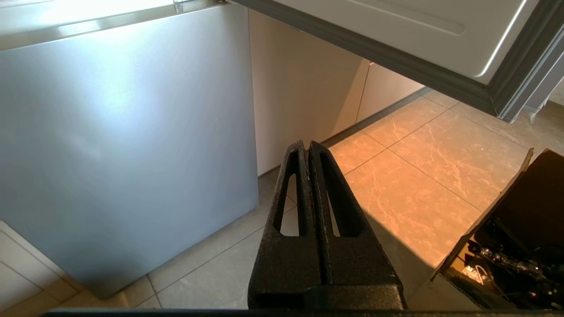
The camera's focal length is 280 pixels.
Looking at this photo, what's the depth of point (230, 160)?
Around 0.892 meters.
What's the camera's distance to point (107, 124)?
Around 0.593 meters.
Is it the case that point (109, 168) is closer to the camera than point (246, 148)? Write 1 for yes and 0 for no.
1
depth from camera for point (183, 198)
Around 0.855 meters.
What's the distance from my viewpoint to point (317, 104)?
Around 1.130 meters.
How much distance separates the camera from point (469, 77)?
Around 0.318 meters.
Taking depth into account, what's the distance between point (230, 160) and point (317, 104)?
Around 0.441 meters.
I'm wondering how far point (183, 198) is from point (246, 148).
Around 0.244 meters.
